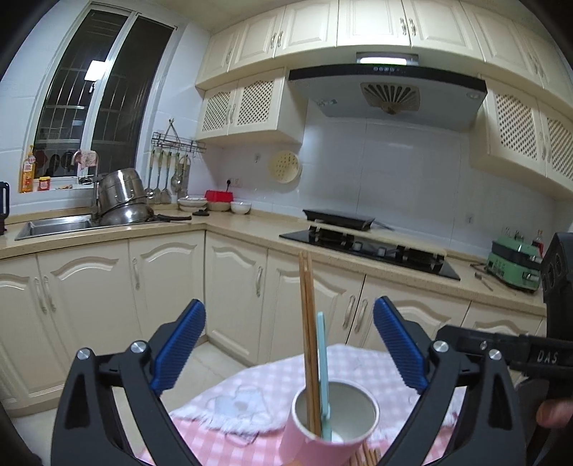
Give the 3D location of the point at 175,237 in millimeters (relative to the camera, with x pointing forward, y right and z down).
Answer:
(944, -532, -12)

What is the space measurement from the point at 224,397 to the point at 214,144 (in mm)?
1754

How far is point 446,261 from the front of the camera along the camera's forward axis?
848 millimetres

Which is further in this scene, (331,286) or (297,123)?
(297,123)

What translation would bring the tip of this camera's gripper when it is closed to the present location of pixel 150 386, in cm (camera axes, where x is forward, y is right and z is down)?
(-7.9, -4.6, 1.5)

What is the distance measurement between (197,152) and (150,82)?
707 millimetres

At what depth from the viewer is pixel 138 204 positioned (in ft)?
2.949

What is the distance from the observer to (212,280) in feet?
3.672

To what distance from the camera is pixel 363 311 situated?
28.55 inches

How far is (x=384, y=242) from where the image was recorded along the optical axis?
807 mm

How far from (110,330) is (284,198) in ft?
4.311

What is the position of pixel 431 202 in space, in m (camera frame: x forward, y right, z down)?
(1.037, 0.801, -0.211)

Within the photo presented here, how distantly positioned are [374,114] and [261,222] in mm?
946

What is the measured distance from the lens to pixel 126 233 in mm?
711

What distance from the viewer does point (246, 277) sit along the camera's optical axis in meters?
0.994

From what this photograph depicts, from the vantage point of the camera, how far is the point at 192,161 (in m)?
1.516

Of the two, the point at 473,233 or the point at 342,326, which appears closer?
the point at 342,326

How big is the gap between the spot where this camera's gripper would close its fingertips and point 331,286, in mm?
689

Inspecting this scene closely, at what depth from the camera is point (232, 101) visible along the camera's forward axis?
124.8cm

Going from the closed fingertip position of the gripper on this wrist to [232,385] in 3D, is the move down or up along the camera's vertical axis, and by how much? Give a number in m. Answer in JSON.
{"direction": "down", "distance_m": 0.181}

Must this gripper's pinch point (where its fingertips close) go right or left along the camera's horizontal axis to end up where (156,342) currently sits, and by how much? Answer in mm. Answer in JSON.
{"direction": "left", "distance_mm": 54}

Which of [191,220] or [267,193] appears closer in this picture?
[191,220]

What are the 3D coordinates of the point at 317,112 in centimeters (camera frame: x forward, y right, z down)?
(129.4, 19.3, -85.7)

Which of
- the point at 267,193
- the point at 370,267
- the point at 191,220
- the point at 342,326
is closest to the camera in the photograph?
the point at 370,267

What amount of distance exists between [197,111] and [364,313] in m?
1.731

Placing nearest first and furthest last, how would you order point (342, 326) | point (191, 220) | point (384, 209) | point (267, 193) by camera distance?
point (342, 326) → point (191, 220) → point (384, 209) → point (267, 193)

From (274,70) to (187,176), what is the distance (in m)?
0.988
